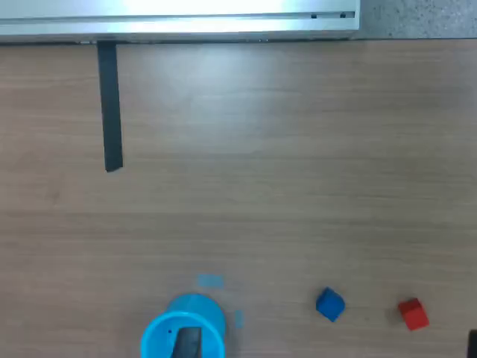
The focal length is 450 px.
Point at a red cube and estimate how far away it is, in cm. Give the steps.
Pixel: (413, 312)
Opposite edges: (404, 318), (424, 310)
Apparent size = √((424 - 404)² + (318 - 310)²) = 22 px
Actual size ≈ 2.5 cm
Distance = focal length · actual size / apparent size = 450 · 2.5 / 22 = 51.1 cm
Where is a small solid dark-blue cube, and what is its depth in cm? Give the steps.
Pixel: (330, 303)
Opposite edges: (322, 314), (338, 294)
Apparent size = √((338 - 322)² + (314 - 294)²) = 26 px
Actual size ≈ 3.1 cm
Distance = focal length · actual size / apparent size = 450 · 3.1 / 26 = 53.7 cm
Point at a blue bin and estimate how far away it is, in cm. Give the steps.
Pixel: (192, 309)
Opposite edges: (149, 325), (225, 325)
Apparent size = 225 - 149 = 76 px
Actual size ≈ 9.4 cm
Distance = focal length · actual size / apparent size = 450 · 9.4 / 76 = 55.7 cm
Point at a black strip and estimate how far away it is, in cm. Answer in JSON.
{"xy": [106, 48], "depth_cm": 55.8}
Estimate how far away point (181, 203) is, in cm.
58.2
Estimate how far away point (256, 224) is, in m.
0.576
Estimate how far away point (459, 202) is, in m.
0.547
